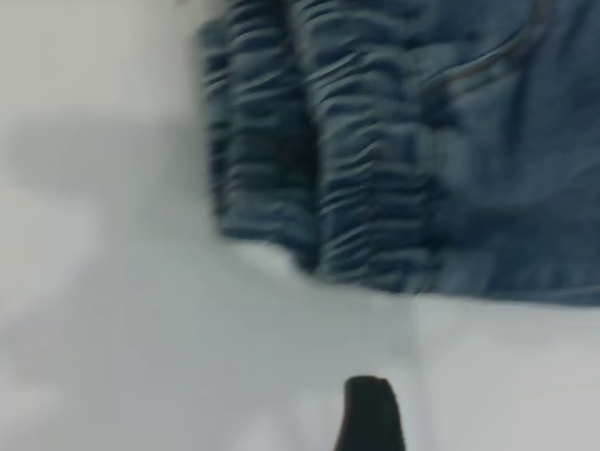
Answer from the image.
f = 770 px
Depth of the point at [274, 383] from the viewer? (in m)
about 0.281 metres
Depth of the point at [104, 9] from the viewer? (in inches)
about 11.6 inches
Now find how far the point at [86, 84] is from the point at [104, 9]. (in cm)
about 2.9 centimetres
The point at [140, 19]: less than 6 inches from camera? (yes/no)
no
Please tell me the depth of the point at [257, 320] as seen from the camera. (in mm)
about 283 millimetres
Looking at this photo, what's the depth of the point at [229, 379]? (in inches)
about 11.0 inches
